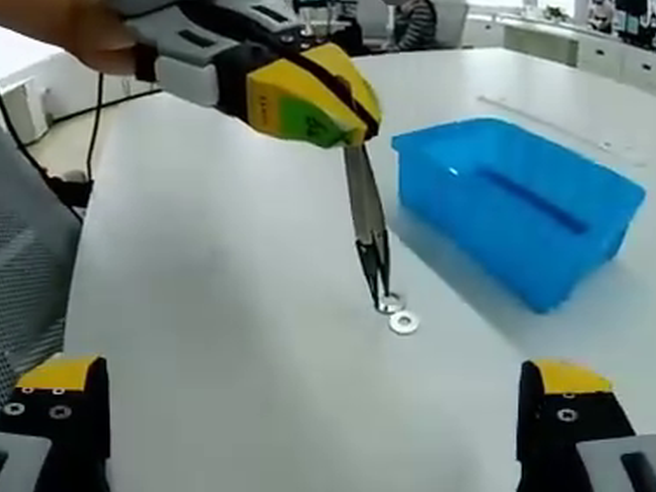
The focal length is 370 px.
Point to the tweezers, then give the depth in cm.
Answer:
[369, 217], 16.1 cm

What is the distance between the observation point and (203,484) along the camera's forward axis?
12.5cm

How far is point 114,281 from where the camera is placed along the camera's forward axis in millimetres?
226

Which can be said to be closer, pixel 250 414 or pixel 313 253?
pixel 250 414

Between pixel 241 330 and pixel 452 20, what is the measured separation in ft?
8.290

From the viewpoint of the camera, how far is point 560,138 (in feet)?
1.265

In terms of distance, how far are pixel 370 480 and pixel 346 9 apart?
8.710 ft

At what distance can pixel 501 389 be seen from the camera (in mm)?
154

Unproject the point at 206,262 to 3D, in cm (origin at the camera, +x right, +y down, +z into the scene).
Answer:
(-8.2, 1.3, 24.2)

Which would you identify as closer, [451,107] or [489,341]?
[489,341]

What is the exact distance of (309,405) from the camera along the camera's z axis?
0.158 metres

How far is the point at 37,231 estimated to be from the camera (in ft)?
0.805

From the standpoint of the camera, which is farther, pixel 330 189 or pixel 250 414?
pixel 330 189

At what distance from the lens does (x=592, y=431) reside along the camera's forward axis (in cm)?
6.2

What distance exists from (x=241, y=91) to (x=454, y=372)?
0.522 feet

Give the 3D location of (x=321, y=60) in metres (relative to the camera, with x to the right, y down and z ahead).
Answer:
(-0.002, -0.077, 0.139)

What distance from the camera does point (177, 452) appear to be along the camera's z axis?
136 millimetres

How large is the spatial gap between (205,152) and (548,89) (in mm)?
637
